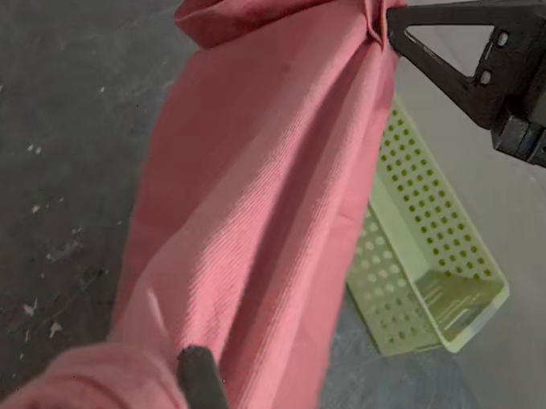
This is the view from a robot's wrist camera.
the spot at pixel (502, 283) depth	78 centimetres
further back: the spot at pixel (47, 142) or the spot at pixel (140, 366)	The spot at pixel (47, 142)
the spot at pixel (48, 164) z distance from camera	46 centimetres
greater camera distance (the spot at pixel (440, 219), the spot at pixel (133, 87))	The spot at pixel (440, 219)
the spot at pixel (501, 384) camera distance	83 centimetres
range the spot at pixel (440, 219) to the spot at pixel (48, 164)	55 centimetres
